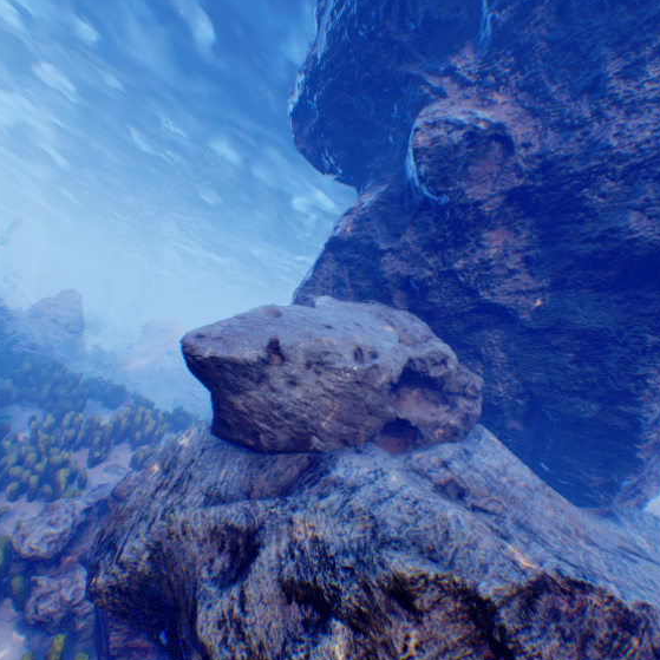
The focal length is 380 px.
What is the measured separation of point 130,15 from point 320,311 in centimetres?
1269

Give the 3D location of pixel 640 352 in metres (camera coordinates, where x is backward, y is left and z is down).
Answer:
(-4.82, -4.00, 0.29)

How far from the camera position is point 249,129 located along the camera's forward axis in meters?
15.0

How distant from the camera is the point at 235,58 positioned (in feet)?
38.7

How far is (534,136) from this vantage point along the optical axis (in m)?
5.05

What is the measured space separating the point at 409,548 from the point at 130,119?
20.7 meters

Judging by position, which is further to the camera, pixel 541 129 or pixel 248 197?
pixel 248 197

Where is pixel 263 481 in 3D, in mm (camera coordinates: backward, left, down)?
(-3824, 669, 1538)

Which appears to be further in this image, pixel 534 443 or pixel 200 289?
pixel 200 289

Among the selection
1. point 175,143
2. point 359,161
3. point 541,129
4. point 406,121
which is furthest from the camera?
point 175,143

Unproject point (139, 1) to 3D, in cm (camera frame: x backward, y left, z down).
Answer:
(-1098, 541, -936)

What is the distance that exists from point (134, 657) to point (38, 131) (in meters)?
27.2

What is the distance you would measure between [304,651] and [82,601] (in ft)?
12.7

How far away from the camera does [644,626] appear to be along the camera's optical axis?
102 inches

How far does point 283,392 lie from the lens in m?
4.11

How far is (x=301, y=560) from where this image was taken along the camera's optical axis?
2.55 metres

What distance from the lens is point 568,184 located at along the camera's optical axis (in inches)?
193

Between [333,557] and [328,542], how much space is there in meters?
0.11

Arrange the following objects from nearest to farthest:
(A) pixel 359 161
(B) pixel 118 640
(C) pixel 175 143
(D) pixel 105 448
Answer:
(B) pixel 118 640, (A) pixel 359 161, (D) pixel 105 448, (C) pixel 175 143

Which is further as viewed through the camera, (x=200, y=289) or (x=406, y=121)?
(x=200, y=289)

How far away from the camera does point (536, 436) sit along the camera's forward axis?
6432 mm

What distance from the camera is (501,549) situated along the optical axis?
2641 millimetres

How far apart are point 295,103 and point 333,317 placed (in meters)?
4.58
